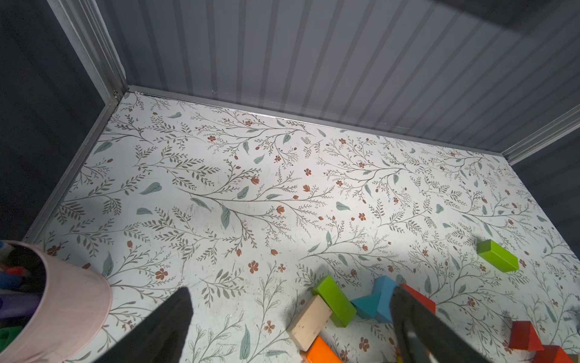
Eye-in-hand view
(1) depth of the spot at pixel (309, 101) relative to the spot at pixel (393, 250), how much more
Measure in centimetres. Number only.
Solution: 13.3
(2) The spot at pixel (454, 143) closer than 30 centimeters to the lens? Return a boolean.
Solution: False
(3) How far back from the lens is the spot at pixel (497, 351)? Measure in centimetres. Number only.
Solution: 34.3
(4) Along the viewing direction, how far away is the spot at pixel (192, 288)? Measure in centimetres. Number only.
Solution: 28.2
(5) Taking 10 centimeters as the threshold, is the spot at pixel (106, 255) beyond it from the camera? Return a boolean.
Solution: True
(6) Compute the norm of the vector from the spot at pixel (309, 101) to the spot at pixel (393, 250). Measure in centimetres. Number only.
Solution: 37.7
